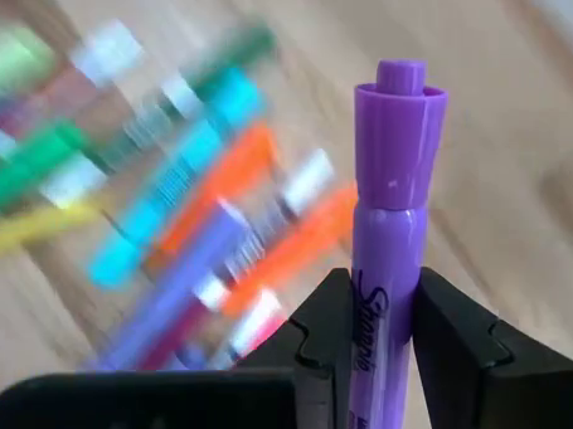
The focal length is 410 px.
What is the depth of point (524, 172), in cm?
19.4
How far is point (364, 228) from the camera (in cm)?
8.7
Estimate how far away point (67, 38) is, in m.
0.21
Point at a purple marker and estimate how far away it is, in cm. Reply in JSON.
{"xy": [401, 107], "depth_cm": 7.5}
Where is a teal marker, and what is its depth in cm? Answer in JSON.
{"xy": [234, 106], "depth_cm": 19.2}
